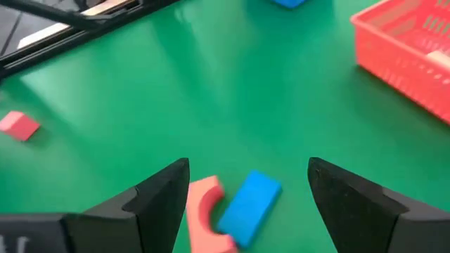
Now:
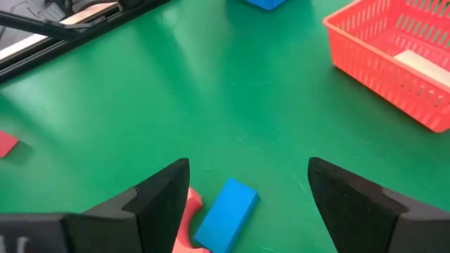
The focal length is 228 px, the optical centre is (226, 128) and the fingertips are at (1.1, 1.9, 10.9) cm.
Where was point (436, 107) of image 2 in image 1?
out of view
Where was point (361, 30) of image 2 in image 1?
[389, 29]
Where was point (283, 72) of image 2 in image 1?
[304, 70]
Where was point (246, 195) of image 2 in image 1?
[269, 186]
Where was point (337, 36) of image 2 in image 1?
[364, 34]
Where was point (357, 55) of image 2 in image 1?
[385, 54]
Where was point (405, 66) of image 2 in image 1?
[438, 65]
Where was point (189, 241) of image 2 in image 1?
[212, 229]
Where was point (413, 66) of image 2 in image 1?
[446, 65]
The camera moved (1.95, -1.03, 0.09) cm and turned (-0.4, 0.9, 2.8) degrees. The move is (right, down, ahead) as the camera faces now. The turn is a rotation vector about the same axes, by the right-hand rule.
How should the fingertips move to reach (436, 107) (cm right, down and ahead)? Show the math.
In image 1: out of view, so can't triangulate
Depth by eye ~ 18.0 cm
Right of the camera ~ 16.8 cm
Down from the camera ~ -1.6 cm
Offset = (right, down, depth) - fingertips = (16.8, -1.6, 18.0) - (1.1, 1.9, 10.9) = (15.7, -3.5, 7.1) cm
Would closing now pinch that exact spot? no
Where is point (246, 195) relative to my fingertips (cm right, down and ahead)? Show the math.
In image 1: (269, 186)
Lens distortion: small
With the camera's turn undone = (269, 186) rotated by (0.4, -0.9, -2.8) degrees = (268, 182)
Disparity in x = 268 - 246 = 22 px
Pixels from centre = 268 - 226 = 42 px
Depth = (focal length * move right - pixels from centre * move ahead) / disparity = (228 * 1.95 - 42 * 0.09) / 22 = (444.6 - 3.78) / 22 = 440.82 / 22 = 20.0 cm
Right of the camera = (x - centre x) * depth / focal length = (246 - 226) * 20.0 / 228 = 1.8 cm
Down from the camera = (y - centre y) * depth / focal length = (195 - 128) * 20.0 / 228 = 5.9 cm
Offset = (right, down, depth) - fingertips = (1.8, 5.9, 20.0) - (1.1, 1.9, 10.9) = (0.7, 4.0, 9.1) cm
Would closing now pinch that exact spot? no
